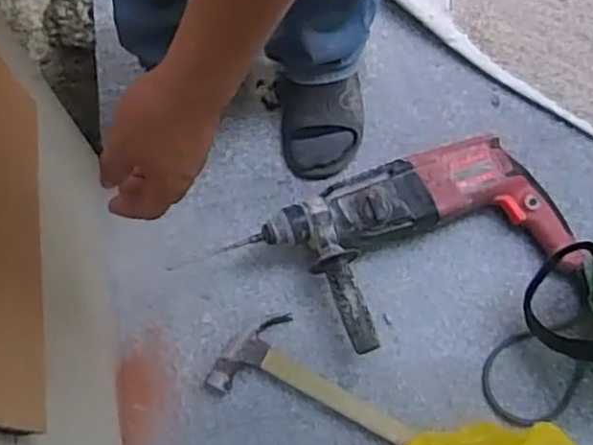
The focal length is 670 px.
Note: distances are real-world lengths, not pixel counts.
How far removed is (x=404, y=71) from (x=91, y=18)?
0.508m

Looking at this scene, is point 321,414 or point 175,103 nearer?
point 175,103

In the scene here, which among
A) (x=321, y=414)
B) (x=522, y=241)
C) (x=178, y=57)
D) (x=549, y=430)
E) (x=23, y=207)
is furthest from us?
(x=522, y=241)

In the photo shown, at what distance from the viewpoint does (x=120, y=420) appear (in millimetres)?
848

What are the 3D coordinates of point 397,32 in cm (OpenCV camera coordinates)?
(15.4, -29.1, 104.9)

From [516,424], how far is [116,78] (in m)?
0.755

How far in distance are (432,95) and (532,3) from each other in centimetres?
23.3

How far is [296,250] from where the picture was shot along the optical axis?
912mm

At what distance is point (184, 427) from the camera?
2.768 feet

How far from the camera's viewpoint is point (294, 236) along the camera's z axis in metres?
0.847

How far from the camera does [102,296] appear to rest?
877 millimetres

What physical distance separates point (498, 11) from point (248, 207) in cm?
49.9

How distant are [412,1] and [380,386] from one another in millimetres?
598

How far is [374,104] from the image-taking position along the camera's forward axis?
99.6 centimetres

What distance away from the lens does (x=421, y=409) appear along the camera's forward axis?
0.845 m

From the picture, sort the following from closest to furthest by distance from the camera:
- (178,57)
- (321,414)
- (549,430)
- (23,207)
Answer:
1. (178,57)
2. (23,207)
3. (549,430)
4. (321,414)

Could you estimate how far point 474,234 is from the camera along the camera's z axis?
0.927 meters

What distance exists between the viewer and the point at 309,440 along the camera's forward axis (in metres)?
0.838

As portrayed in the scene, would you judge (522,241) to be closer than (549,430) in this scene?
No

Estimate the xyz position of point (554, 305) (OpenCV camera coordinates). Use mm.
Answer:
(346, 112, 897)

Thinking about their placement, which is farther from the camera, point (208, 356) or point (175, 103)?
point (208, 356)

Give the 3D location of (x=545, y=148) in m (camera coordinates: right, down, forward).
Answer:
(0.365, -0.108, 0.991)

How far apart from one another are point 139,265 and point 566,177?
61.9 cm
